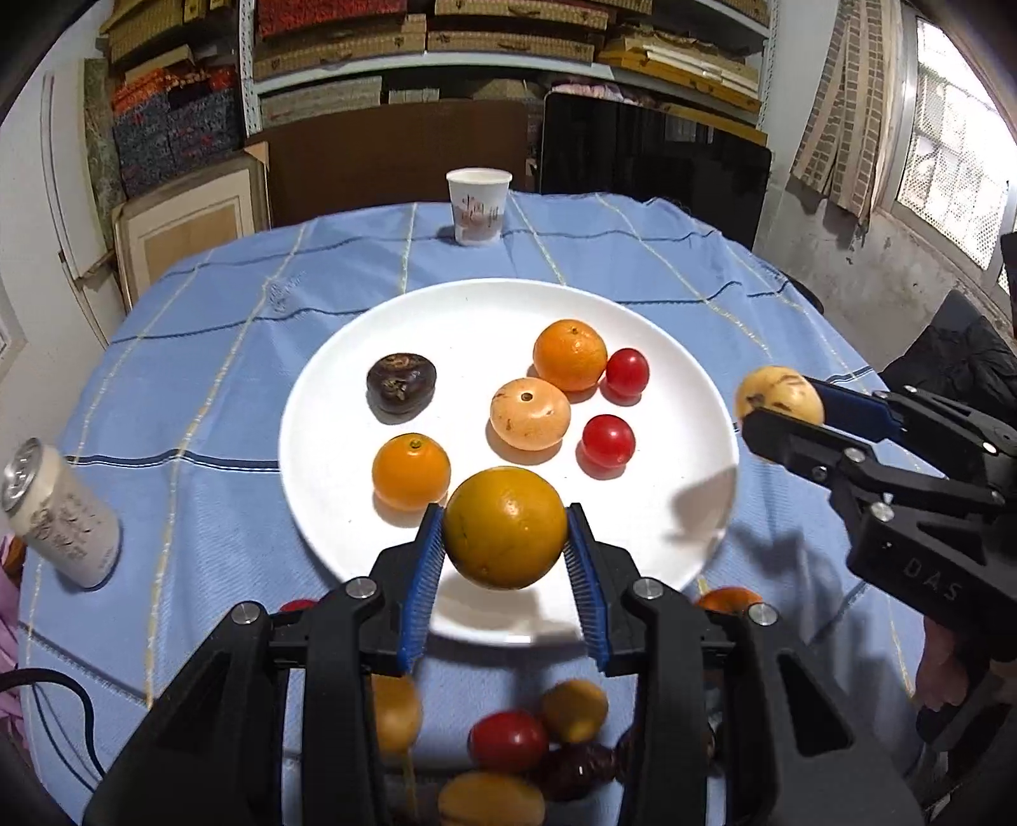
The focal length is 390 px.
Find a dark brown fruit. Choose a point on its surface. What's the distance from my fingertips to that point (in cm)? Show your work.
Where the fingertips would meet: pixel (502, 521), depth ~ 13.1 cm
Dark brown fruit: pixel (400, 380), depth ~ 21.8 cm
Forward = object depth - fingertip depth = 21.8 - 13.1 = 8.7 cm
Right of the fingertips ~ -5.8 cm
Down from the fingertips ~ -5.7 cm
Straight-line distance = sqrt(forward**2 + right**2 + down**2) = sqrt(8.7**2 + (-5.8)**2 + (-5.7)**2) = 11.9 cm
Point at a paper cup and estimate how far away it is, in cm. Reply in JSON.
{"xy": [478, 193], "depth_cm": 36.4}
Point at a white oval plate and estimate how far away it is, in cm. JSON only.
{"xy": [665, 509], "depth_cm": 19.4}
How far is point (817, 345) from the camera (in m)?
0.320
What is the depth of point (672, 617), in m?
0.065
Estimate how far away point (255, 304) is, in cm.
32.8
